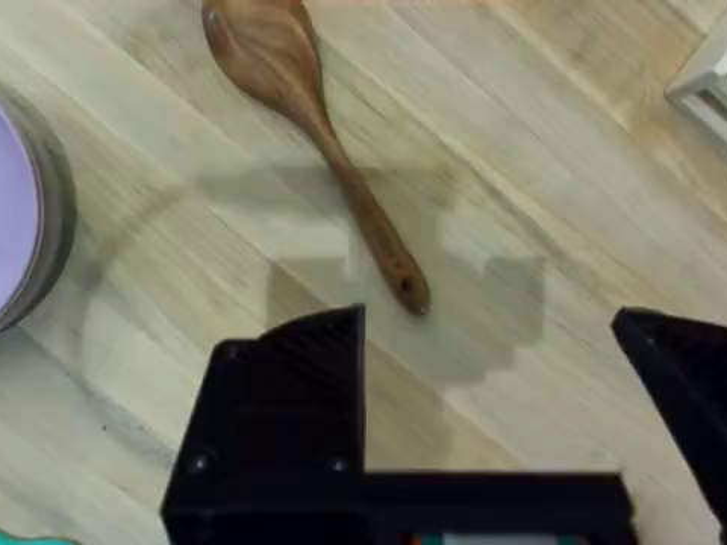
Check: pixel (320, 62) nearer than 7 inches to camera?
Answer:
No
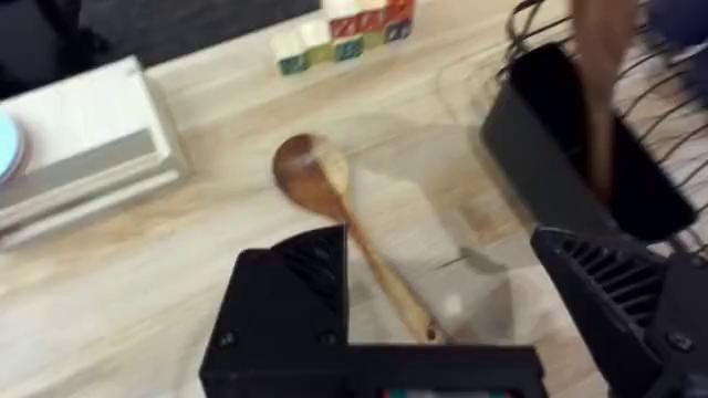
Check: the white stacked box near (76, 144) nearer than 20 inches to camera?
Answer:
Yes
